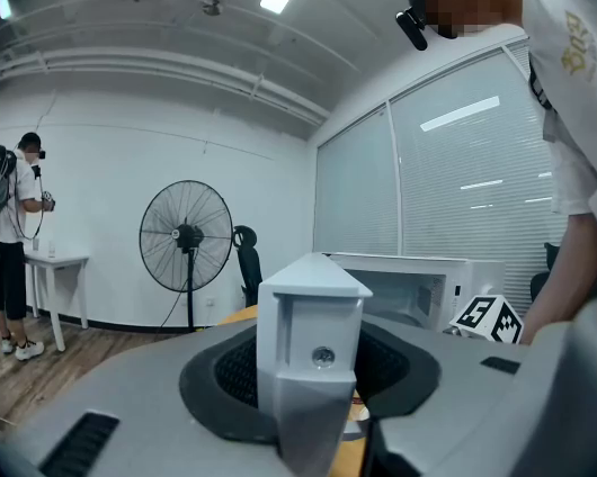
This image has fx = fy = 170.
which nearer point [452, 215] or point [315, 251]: point [452, 215]
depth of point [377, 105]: 122 cm
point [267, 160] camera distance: 199 cm
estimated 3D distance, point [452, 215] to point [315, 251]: 135 cm
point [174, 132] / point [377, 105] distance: 215 cm
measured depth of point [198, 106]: 159 cm
